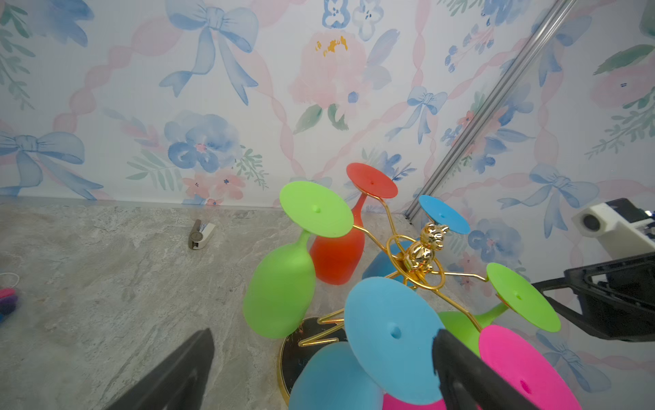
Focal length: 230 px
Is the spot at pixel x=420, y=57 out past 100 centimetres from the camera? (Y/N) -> N.
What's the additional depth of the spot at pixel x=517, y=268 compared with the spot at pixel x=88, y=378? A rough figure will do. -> Around 38 centimetres.
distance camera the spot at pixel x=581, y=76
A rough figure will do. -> Around 58 centimetres.
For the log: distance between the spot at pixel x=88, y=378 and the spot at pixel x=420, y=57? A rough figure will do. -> Around 84 centimetres.
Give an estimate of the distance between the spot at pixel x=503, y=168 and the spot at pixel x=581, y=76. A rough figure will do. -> Around 25 centimetres.
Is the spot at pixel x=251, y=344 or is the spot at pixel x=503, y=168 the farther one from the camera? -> The spot at pixel x=503, y=168.
